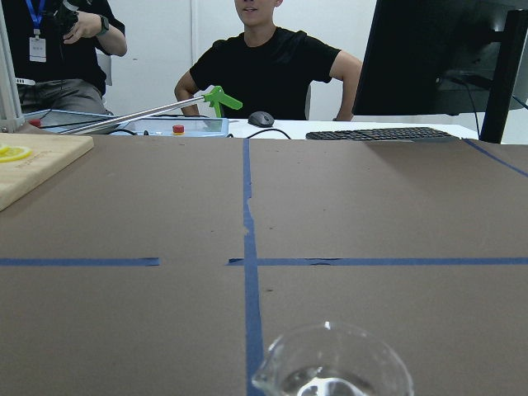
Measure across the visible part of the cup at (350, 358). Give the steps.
True size ≈ 7.7 cm
Opposite edges: (265, 358), (399, 358)
Apparent size = 399 − 265 = 134 px
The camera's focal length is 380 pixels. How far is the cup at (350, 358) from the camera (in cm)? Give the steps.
Depth = focal length × true size / apparent size = 380 × 7.7 / 134 = 21.8 cm
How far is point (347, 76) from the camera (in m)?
1.403
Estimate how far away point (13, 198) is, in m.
0.383
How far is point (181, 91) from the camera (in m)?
1.693
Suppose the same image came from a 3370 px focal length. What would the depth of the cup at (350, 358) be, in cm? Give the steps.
Depth = focal length × true size / apparent size = 3370 × 7.7 / 134 = 193.6 cm
